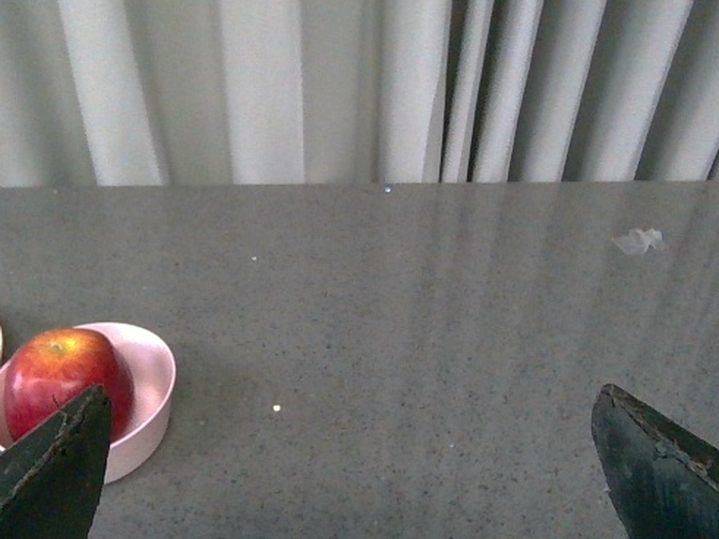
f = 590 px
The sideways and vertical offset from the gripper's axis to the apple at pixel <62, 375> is 15 centimetres to the left and 16 centimetres down.
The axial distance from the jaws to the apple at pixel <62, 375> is 19 centimetres.
